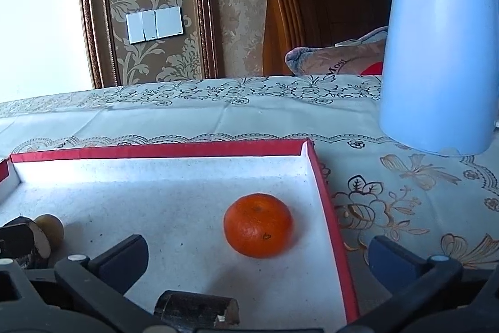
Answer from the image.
the tangerine located at (257, 223) depth value:
19.9 centimetres
estimated width of the tangerine located at (257, 223):
4.3 centimetres
distance from camera to the pale blue electric kettle:
30.0 centimetres
